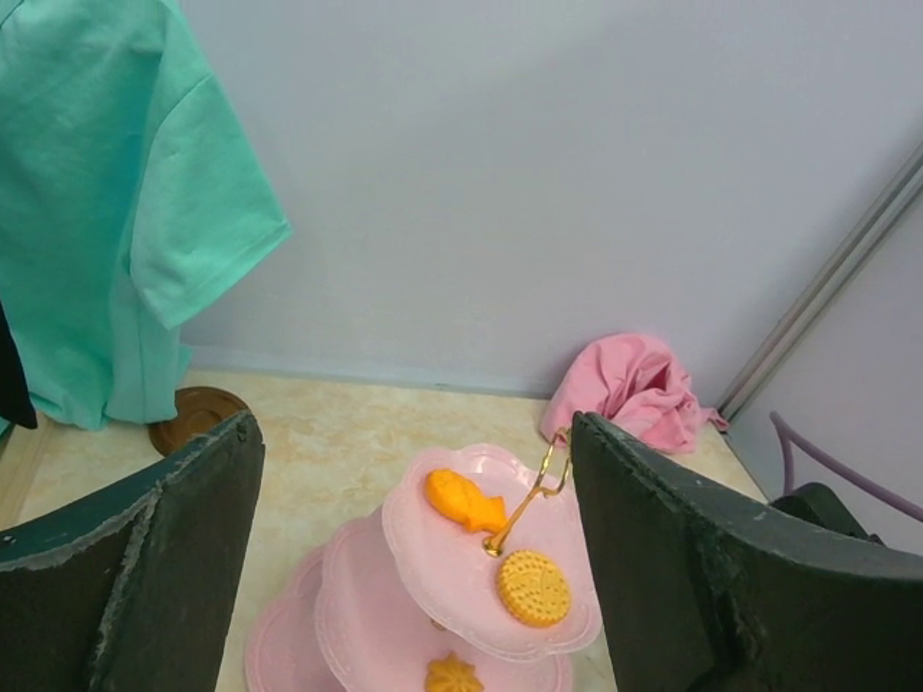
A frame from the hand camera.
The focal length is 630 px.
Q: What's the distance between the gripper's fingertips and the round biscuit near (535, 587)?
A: 276 mm
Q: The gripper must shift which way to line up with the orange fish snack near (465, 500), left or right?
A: right
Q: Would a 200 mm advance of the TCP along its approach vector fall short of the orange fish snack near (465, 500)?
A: no
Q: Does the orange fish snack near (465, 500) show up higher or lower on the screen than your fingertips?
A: lower
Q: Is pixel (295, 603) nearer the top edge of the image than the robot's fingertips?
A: no
